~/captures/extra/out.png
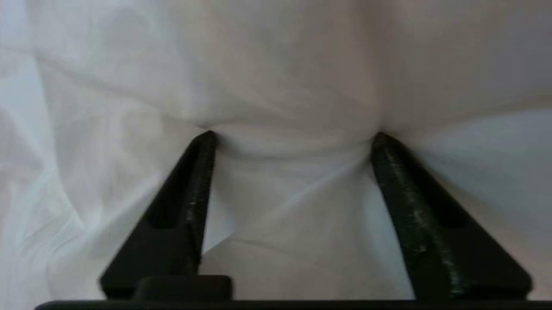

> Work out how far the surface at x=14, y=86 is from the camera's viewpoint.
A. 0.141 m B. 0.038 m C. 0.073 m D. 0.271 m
A
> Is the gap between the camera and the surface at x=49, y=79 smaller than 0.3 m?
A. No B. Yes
B
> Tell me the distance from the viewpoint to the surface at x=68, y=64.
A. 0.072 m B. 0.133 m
B
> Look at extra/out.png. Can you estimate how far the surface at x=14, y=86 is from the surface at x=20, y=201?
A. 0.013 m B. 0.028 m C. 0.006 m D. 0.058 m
D
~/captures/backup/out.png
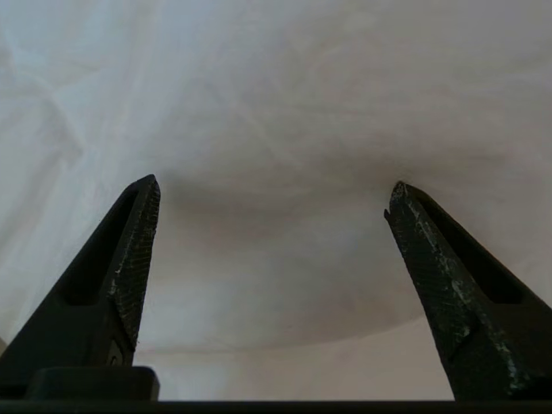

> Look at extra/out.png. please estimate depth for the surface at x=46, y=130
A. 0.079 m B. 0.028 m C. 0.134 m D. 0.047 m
C
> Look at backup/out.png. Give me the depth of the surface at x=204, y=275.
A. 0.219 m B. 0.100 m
A
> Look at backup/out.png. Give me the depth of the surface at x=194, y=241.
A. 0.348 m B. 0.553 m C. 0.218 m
C
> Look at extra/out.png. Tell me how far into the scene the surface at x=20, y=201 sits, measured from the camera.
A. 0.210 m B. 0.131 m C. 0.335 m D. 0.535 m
B
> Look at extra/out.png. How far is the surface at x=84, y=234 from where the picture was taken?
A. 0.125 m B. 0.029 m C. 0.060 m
A
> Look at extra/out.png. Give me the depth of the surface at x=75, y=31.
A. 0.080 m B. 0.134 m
B
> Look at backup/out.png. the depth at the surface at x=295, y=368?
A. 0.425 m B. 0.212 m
B
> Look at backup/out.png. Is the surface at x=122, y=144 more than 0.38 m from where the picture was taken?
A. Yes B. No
B
